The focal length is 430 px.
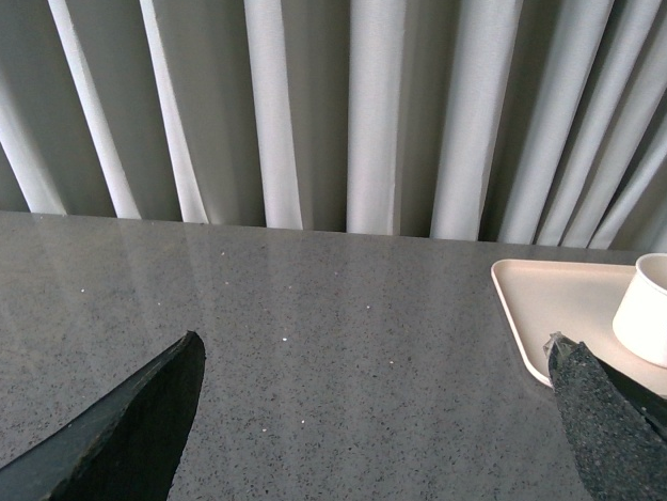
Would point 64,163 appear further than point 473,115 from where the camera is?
Yes

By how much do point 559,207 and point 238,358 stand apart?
1.586ft

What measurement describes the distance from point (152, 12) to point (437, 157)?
40.9cm

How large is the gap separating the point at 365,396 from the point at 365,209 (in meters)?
0.326

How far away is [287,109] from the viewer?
56.0 cm

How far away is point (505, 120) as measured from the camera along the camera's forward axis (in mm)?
577

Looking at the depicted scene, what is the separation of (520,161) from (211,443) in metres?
0.524

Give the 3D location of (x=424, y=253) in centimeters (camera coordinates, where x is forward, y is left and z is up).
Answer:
(62.2, -13.2, -0.5)

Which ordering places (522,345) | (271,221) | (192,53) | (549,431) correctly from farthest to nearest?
(271,221) > (192,53) > (522,345) > (549,431)

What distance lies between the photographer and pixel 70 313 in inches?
19.58

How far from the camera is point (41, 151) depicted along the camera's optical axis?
2.176ft

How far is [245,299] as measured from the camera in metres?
0.520

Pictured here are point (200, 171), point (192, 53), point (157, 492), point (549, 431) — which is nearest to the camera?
point (157, 492)

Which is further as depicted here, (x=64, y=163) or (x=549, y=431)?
(x=64, y=163)

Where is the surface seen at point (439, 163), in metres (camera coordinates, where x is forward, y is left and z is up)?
(0.619, -0.153, 0.125)

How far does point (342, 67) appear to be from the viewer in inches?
22.44

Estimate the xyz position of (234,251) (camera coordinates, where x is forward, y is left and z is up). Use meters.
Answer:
(0.622, 0.145, -0.002)

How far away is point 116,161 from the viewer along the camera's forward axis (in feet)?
2.107

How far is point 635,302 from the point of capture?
16.61 inches

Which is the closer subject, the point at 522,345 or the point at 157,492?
the point at 157,492

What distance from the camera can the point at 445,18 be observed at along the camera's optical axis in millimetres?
521

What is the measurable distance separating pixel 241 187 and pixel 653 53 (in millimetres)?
565

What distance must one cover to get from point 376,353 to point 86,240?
0.484 m
